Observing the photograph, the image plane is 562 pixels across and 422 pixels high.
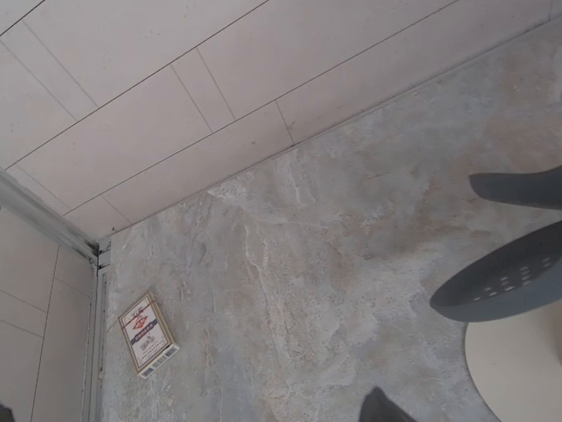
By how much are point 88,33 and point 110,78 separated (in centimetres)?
5.8

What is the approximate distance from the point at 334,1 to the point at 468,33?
18.9 cm

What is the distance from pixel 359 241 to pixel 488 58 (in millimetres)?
265

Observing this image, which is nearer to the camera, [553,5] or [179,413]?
[179,413]

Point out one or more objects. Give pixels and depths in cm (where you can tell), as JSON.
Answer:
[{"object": "grey spatula", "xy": [547, 191]}, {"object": "small card pack", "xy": [147, 333], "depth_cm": 45.7}]

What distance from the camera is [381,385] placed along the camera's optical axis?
379 mm

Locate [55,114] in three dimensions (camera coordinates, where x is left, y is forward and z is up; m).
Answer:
(0.304, 0.445, 0.123)

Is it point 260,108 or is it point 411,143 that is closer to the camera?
point 411,143

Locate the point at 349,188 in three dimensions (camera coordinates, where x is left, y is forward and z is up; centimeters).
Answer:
(-7.6, 49.2, 2.6)

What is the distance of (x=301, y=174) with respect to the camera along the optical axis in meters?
0.526

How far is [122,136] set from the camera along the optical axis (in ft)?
1.637

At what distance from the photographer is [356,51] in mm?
516

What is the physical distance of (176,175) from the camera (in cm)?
57.4

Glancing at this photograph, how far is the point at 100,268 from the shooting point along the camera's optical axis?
59.0cm

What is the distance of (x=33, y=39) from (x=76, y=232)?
0.317 m

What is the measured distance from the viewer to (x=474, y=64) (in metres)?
0.522

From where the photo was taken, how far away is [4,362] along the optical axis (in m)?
0.399

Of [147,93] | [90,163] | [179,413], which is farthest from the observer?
[90,163]
